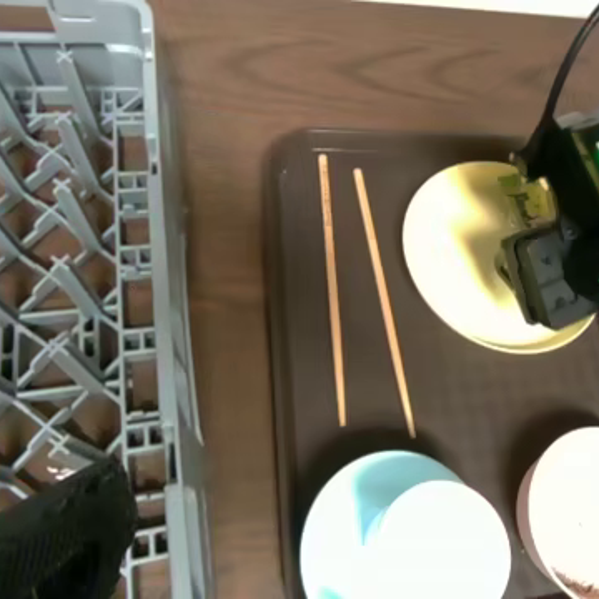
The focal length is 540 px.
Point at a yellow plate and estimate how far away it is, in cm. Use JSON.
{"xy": [461, 215], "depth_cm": 48.9}
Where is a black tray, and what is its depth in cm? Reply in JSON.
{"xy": [498, 401], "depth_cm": 43.0}
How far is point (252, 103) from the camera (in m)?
0.50
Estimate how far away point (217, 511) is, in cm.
36.1
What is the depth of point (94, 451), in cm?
34.7
